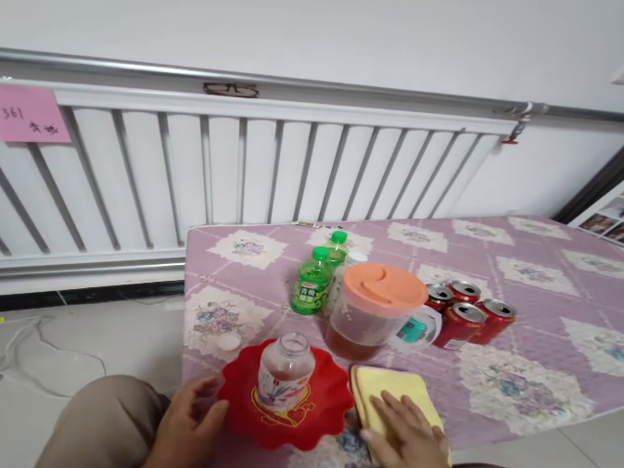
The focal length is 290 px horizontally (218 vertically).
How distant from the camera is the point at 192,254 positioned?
2.484 ft

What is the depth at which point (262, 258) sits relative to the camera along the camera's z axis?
2.589 feet

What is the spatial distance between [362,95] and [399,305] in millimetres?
745

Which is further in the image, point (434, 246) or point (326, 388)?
point (434, 246)

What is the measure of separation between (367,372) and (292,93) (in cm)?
83.5

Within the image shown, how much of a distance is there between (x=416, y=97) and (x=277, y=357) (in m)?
0.959

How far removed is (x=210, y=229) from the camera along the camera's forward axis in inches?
35.46

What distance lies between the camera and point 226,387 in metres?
0.399

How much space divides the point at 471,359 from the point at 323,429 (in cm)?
34.1

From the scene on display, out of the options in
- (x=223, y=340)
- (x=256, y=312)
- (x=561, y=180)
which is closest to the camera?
(x=223, y=340)

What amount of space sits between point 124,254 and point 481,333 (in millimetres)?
901

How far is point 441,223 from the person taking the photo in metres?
1.219

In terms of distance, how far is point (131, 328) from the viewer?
999 mm

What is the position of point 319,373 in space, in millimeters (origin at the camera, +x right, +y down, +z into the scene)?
(12, 303, 464)

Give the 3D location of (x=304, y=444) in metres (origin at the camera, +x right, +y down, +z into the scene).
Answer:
(-0.009, 0.345, 0.339)

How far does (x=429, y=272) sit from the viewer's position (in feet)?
2.739

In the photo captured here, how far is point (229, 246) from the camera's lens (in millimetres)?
824

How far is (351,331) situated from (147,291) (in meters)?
0.967

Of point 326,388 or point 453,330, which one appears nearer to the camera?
point 326,388

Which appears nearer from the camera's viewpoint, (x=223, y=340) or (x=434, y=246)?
(x=223, y=340)

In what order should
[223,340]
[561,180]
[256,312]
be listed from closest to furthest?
[223,340]
[256,312]
[561,180]

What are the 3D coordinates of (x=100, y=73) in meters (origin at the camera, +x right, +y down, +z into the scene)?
(-0.443, -0.444, 0.590)

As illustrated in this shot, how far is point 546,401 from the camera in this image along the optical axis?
501 mm
